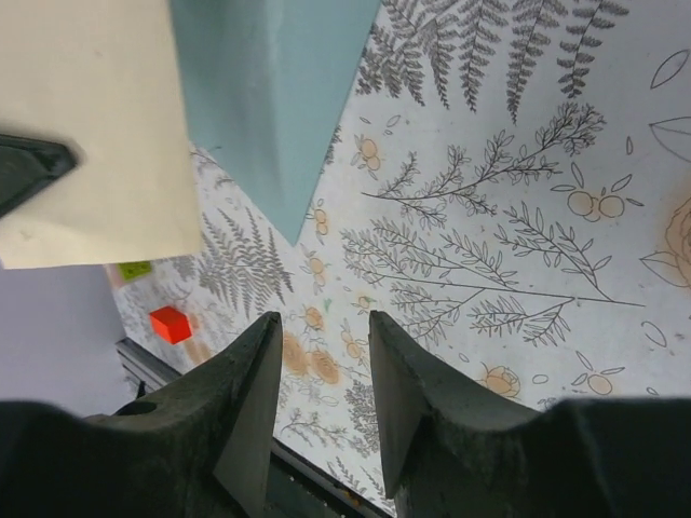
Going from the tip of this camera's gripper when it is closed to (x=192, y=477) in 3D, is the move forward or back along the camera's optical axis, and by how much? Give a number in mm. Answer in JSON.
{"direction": "back", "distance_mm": 95}

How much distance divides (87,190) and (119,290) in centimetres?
50.6

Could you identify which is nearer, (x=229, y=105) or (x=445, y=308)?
(x=445, y=308)

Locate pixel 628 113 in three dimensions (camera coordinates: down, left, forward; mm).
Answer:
(-48, -93, 156)

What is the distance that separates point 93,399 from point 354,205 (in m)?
0.753

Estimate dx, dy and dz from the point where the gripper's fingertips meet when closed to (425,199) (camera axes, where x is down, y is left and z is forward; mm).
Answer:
(-49, -45, 76)

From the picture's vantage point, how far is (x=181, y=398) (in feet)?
0.258

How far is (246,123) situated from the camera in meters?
0.307

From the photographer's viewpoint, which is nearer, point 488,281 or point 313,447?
point 488,281

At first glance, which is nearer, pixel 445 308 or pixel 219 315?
pixel 445 308

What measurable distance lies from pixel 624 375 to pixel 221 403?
6.77 inches

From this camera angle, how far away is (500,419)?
0.066 metres

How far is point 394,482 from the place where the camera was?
0.094 meters

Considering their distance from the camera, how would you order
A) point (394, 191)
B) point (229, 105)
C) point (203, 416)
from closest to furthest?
point (203, 416)
point (394, 191)
point (229, 105)

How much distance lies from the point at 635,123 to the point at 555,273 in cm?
6.3

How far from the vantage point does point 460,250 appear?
0.728 ft

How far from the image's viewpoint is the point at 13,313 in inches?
27.23

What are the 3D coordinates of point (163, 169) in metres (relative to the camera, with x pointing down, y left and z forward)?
(-0.045, 0.091, 0.231)

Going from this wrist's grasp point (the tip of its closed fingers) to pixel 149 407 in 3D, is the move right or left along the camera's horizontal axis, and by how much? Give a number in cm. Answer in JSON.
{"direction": "left", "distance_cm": 2.5}

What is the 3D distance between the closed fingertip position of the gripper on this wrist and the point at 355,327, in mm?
151

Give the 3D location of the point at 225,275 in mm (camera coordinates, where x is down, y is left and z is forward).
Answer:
(15, 106, 407)

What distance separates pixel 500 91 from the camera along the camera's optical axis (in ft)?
0.600

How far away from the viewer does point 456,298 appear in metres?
0.233

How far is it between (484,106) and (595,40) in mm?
44

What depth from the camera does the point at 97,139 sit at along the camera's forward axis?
0.711 feet

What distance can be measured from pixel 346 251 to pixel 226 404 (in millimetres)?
206

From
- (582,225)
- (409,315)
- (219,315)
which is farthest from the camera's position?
(219,315)
